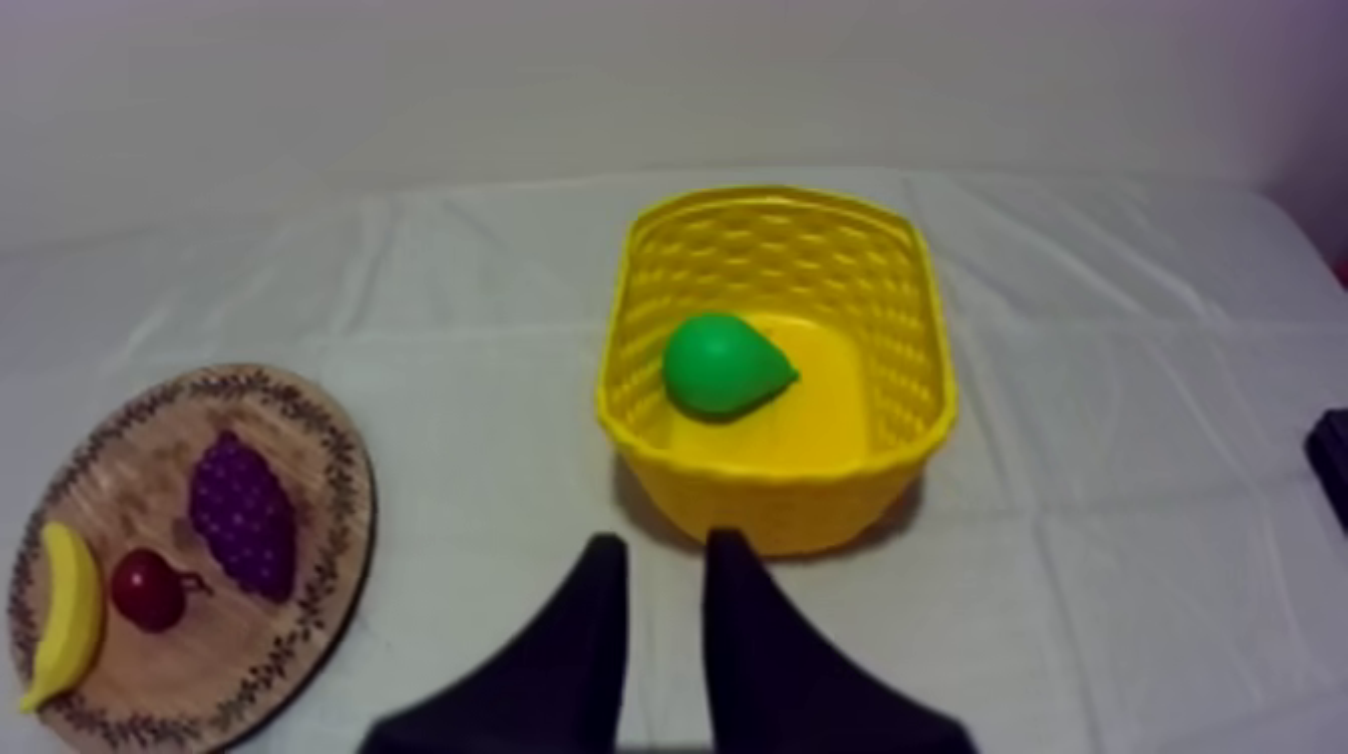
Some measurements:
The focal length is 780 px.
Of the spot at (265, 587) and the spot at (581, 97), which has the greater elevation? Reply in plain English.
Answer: It's the spot at (581, 97).
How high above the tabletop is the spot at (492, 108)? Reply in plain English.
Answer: Its height is 2.9 inches.
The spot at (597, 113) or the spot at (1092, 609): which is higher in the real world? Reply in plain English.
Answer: It's the spot at (597, 113).
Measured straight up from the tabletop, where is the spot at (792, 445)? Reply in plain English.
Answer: Its height is 0.0 inches.
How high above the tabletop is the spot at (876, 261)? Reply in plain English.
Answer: Its height is 2.7 inches.
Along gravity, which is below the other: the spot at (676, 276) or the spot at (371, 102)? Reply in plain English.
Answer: It's the spot at (676, 276).
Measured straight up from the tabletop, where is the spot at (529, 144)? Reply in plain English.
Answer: Its height is 1.4 inches.
